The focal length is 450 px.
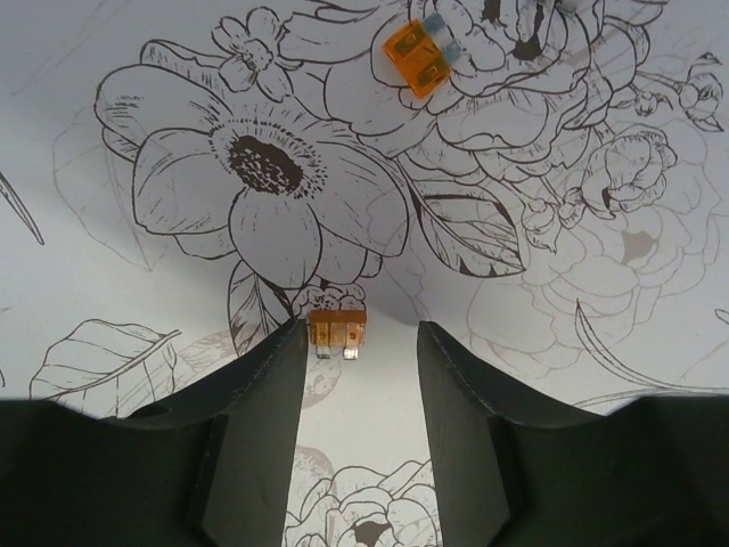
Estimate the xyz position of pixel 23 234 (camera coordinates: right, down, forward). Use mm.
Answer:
(-106, -13, 137)

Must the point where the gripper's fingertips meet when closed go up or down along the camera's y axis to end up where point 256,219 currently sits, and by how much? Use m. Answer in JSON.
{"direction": "up", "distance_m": 0.036}

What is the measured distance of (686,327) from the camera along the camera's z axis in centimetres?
16.7

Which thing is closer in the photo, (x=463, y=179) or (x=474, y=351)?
(x=463, y=179)

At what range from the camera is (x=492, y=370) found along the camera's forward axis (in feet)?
0.321

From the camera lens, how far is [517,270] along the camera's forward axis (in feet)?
0.506

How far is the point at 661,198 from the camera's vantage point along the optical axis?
5.91 inches

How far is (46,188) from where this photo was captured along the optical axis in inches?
5.25

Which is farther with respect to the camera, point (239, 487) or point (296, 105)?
point (296, 105)

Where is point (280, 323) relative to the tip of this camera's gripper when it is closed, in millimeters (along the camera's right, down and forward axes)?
(-23, -1, 4)

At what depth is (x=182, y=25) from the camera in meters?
0.123

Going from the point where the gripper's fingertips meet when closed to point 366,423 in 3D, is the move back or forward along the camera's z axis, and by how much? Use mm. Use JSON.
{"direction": "forward", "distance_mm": 20}

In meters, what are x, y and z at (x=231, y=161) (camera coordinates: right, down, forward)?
(-0.041, -0.035, 0.135)

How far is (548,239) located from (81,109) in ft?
0.495

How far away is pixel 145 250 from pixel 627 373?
181 millimetres

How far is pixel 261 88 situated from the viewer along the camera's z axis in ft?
0.425

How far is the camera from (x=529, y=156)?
142mm

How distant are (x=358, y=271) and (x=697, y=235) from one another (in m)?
0.120

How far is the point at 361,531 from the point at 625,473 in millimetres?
178

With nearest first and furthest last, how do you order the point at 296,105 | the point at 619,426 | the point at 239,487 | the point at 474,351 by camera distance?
the point at 619,426, the point at 239,487, the point at 296,105, the point at 474,351

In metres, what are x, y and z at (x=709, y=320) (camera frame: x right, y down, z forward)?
(0.130, 0.017, 0.167)

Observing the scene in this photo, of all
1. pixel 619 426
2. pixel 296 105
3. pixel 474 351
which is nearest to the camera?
pixel 619 426

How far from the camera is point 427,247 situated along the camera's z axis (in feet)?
0.489

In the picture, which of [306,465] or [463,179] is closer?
[463,179]

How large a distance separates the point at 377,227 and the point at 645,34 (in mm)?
99

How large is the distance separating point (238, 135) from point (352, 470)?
0.429 feet

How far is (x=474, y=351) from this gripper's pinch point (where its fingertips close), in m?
0.049
